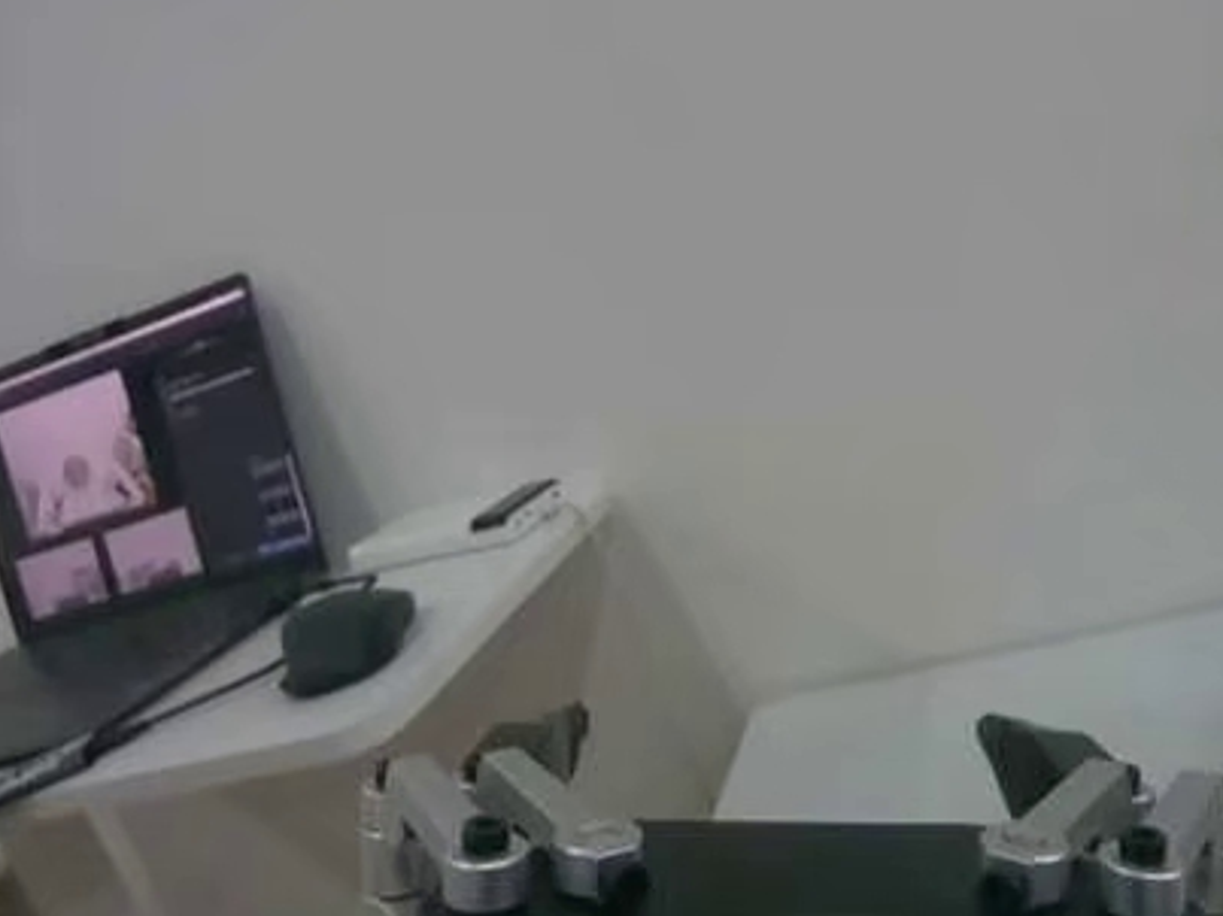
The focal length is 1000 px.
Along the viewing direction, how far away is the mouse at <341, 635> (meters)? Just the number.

0.55

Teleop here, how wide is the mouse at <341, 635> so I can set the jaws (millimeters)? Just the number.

73

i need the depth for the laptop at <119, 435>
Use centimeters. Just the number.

87

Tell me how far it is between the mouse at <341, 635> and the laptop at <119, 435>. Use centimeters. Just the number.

47

